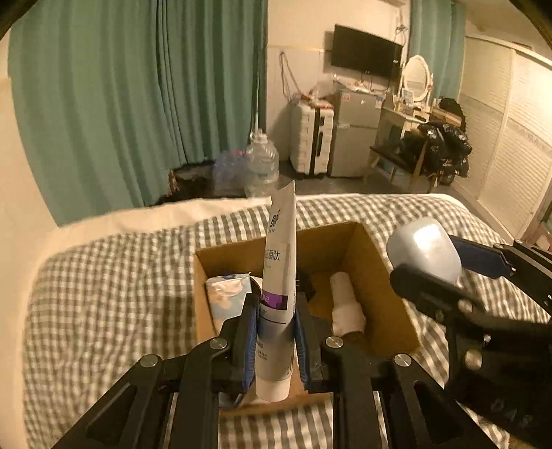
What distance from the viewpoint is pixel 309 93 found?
1.817 meters

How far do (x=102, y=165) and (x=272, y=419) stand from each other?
1214 millimetres

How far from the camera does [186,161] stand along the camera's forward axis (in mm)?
2099

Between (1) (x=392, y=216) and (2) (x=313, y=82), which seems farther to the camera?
(2) (x=313, y=82)

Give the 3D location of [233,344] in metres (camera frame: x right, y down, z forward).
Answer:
(-0.017, 0.046, 0.078)

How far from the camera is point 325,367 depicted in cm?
6.9

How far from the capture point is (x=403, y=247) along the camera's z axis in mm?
105

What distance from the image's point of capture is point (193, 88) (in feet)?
5.556

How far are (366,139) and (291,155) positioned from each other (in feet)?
2.297

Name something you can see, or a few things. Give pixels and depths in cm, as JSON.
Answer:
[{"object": "small fridge", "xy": [353, 133], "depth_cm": 173.5}, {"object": "tissue pack", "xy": [225, 296], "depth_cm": 25.1}, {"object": "suitcase", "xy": [312, 137], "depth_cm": 170.4}, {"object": "grey checked sheet", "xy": [109, 296], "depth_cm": 28.7}, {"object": "earbud case", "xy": [425, 250], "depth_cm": 9.7}, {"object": "open cardboard box", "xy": [390, 311], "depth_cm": 23.1}]

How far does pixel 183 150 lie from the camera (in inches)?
79.47

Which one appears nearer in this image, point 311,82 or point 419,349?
point 419,349

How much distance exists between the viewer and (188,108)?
1806 millimetres

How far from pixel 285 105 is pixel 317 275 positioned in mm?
1958

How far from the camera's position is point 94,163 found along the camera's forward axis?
789 millimetres

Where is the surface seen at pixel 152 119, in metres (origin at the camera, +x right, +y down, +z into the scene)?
(-0.977, -0.859, 1.486)

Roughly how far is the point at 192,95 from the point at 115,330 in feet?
6.751

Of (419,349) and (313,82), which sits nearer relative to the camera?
(419,349)
